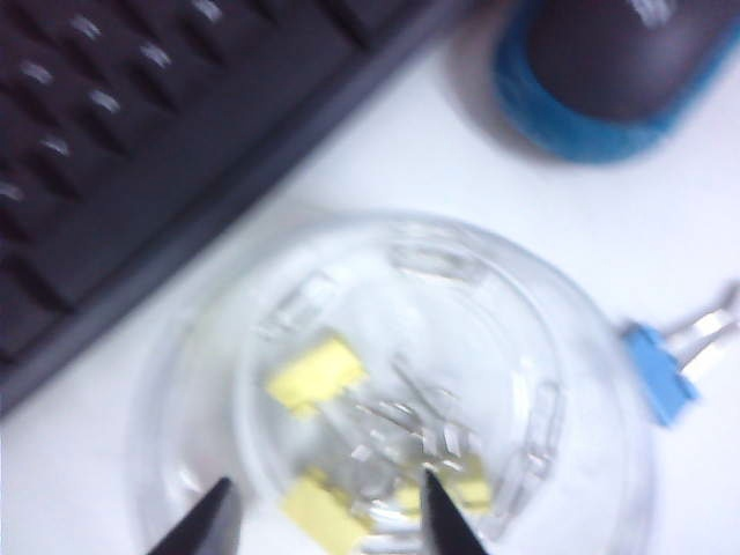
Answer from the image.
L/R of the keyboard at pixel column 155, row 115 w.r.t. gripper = Left
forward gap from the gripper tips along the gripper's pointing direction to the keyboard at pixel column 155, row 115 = 85 mm
